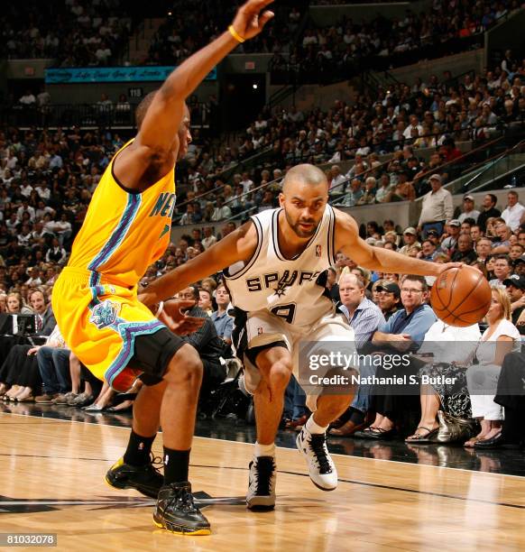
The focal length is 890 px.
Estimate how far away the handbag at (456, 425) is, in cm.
751.4
